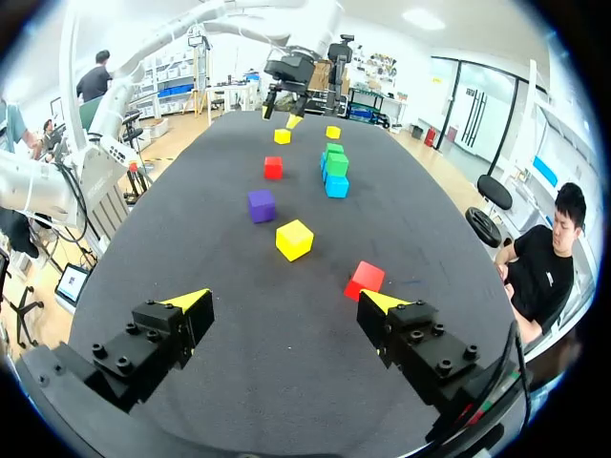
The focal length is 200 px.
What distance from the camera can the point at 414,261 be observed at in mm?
242

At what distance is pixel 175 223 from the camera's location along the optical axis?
25.4cm

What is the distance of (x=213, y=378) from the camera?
12.6 centimetres

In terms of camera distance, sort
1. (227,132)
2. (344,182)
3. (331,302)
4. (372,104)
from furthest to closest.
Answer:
(372,104), (227,132), (344,182), (331,302)

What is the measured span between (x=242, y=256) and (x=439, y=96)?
5.20 meters

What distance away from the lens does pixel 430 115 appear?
11.449ft

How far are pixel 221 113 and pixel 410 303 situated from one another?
4.16 meters

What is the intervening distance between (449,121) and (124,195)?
18.898 feet

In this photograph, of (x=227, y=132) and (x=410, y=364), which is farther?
(x=227, y=132)

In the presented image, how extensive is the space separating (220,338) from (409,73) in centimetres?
525.7

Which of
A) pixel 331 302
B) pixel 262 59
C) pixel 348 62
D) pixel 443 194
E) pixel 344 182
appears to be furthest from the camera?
pixel 262 59

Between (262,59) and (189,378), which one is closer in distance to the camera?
(189,378)

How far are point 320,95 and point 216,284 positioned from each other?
12.187ft

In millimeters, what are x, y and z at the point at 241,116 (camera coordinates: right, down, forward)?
(-194, -394, 663)

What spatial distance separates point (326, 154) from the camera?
14.20 inches

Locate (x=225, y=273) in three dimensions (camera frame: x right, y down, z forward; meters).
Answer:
(-0.074, 0.056, 0.209)

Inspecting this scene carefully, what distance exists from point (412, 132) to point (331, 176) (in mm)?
4709

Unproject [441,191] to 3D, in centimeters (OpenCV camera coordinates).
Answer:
(37.9, -8.0, 41.0)

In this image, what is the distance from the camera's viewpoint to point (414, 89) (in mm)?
3267

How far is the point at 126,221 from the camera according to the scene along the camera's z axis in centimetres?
24.3

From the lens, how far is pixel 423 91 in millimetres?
3230

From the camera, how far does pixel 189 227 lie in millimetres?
252

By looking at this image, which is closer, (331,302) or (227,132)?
(331,302)
